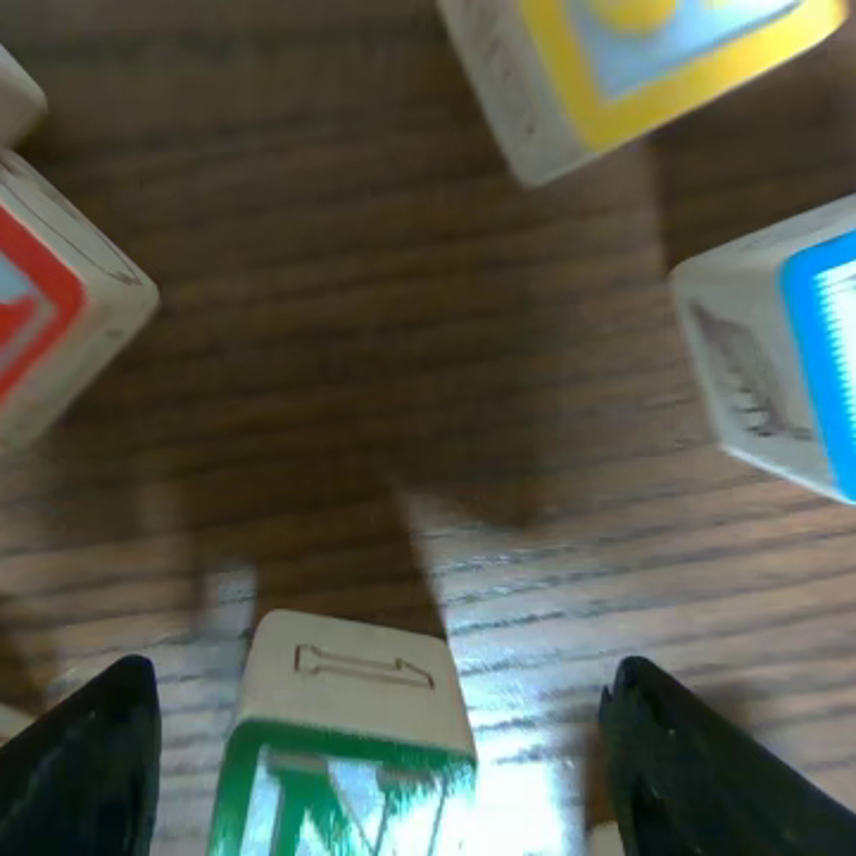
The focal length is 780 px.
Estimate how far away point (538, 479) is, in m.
0.116
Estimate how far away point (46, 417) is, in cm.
10.6
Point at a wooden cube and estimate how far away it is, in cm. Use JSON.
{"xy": [348, 781], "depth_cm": 8.9}
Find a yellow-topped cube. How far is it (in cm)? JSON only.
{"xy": [590, 70], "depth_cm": 7.8}
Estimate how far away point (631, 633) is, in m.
0.120
